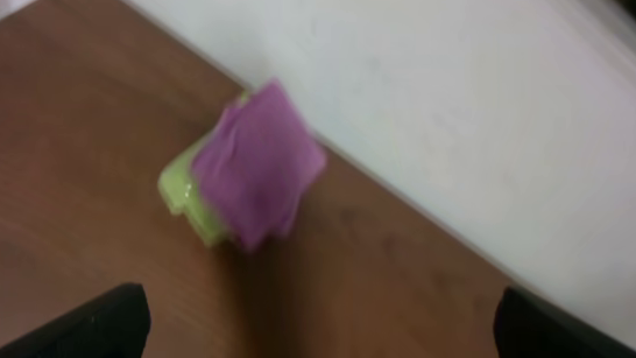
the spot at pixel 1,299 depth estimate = 14 inches
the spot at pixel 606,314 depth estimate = 30 inches
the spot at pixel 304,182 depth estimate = 18 inches
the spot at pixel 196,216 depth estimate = 17 inches
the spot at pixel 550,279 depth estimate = 29 inches
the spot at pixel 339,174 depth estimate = 25 inches
